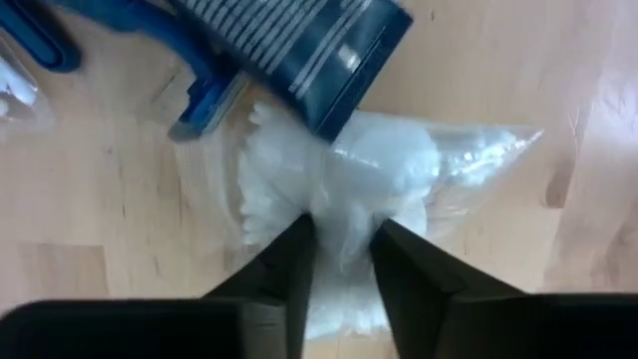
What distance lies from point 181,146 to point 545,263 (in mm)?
147

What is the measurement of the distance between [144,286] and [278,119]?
0.081 metres

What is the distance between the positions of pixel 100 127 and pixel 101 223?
0.111ft

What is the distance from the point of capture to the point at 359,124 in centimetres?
10.0

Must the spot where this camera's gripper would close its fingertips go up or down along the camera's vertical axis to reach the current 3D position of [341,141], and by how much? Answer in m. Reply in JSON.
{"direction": "up", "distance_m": 0.030}

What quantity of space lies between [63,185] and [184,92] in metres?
0.052

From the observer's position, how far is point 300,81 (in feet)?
0.263

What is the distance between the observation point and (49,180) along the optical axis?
0.350 feet

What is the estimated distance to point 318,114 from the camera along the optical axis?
84mm

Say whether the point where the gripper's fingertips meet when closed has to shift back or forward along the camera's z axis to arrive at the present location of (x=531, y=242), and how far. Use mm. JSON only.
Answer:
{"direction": "forward", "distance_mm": 19}

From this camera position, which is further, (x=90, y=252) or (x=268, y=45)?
(x=90, y=252)

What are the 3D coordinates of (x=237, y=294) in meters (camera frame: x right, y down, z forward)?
(-0.015, 0.021, 0.059)

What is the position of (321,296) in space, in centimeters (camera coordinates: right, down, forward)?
(0.1, 3.9, 10.7)

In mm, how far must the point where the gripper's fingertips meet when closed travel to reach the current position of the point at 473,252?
55

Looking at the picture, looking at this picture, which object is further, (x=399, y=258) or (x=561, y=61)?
(x=561, y=61)

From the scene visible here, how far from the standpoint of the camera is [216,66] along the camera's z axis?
87 millimetres

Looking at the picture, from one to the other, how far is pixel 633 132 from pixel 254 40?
0.139 m

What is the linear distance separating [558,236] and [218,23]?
14.3 centimetres

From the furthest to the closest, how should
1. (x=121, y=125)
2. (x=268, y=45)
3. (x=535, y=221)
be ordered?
(x=535, y=221)
(x=121, y=125)
(x=268, y=45)

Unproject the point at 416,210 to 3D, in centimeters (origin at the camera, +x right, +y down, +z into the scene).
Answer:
(3.3, 1.1, 10.7)

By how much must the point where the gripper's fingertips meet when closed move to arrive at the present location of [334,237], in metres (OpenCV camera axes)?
(-0.005, 0.000, -0.008)

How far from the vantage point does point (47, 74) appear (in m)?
0.099

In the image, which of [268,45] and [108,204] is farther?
[108,204]

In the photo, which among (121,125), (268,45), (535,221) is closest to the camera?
(268,45)

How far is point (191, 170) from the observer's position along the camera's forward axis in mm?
109

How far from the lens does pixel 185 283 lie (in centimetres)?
12.0

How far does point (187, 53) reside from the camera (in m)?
0.085
